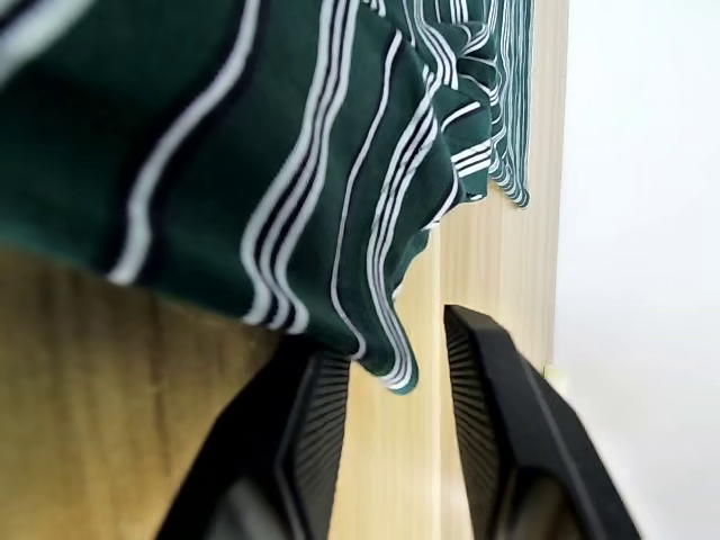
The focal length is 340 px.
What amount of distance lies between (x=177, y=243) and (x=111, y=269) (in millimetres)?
12

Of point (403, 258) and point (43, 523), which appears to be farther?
point (403, 258)

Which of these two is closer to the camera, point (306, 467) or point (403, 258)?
point (306, 467)

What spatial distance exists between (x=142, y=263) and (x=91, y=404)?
0.029 m

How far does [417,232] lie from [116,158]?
0.309 ft

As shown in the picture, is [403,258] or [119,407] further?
[403,258]

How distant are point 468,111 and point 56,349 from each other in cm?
16.8

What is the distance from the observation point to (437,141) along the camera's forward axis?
0.404 ft

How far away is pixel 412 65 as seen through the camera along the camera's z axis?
10.5cm

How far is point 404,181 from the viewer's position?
114 mm

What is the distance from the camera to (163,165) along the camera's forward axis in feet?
0.211

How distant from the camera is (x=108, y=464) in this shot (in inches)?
2.70

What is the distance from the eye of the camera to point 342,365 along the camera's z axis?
0.083m

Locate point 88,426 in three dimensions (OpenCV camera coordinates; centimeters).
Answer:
(-5.3, 2.7, 6.6)

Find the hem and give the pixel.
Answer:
[383,336]

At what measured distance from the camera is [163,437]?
0.076 m

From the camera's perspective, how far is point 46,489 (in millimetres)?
61

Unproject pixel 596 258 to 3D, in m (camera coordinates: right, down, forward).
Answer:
(0.402, -0.050, 0.586)
